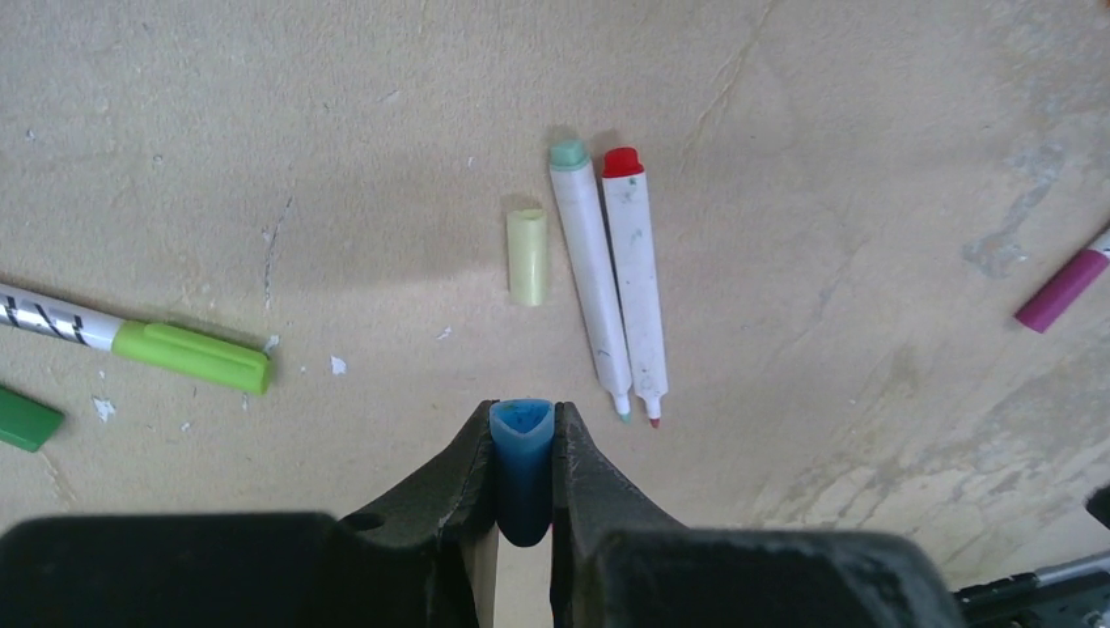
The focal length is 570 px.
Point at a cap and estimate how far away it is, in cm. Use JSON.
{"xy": [156, 343], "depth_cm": 16.1}
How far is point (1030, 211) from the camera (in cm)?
23.5
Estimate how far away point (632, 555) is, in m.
0.033
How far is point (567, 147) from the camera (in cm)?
16.8
